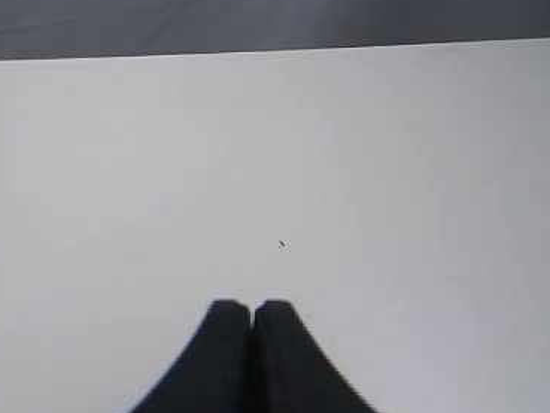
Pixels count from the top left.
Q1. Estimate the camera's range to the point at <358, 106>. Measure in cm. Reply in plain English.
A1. 55.1 centimetres from the camera.

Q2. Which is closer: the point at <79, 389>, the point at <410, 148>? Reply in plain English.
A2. The point at <79, 389>, I think.

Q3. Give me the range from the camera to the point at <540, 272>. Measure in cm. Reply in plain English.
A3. Approximately 40.5 centimetres.

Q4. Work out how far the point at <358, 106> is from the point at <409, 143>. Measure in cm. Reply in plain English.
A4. About 6.1 centimetres.

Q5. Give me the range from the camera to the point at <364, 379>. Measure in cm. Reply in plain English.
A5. Its depth is about 34.4 centimetres.

